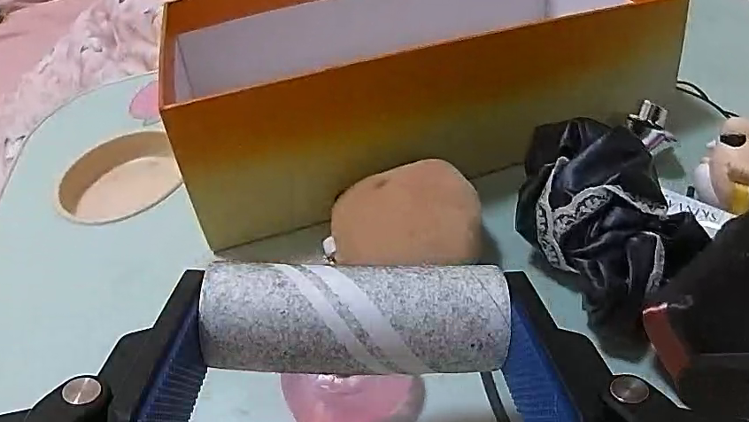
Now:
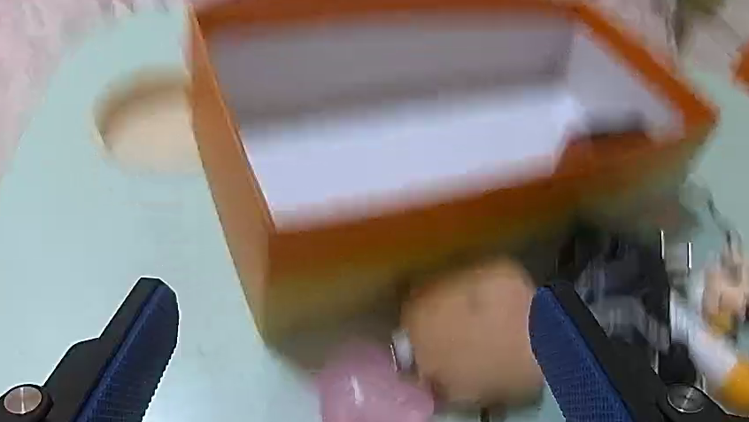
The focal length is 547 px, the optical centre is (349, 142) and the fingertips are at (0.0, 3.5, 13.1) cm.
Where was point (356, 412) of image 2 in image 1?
[328, 395]
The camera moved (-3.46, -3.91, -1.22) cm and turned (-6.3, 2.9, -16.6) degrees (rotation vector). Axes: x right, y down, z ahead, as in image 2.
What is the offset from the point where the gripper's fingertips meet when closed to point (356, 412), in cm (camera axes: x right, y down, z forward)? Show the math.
Match in image 1: (328, 395)
Lens distortion: noticeable, but triangulation still works here
Without the rotation = (328, 395) rotated by (6.3, -2.9, 16.6) degrees = (241, 308)
Shift in x = 241 − 356 = -115 px
Pixels from centre = 241 − 349 = -108 px
Depth = (focal length × move right − pixels from centre × move ahead) ÷ shift = (547 × (-3.46) − (-108) × (-1.22)) ÷ (-115) = (-1892.62 − 131.76) ÷ (-115) = -2024.38 ÷ (-115) = 17.6 cm
Right of the camera ≈ 0.2 cm
Down from the camera ≈ 9.5 cm
From the fingertips = (right, down, depth) − fingertips = (0.2, 9.5, 17.6) − (0.0, 3.5, 13.1) = (0.2, 6.0, 4.5) cm
Between the fingers? no
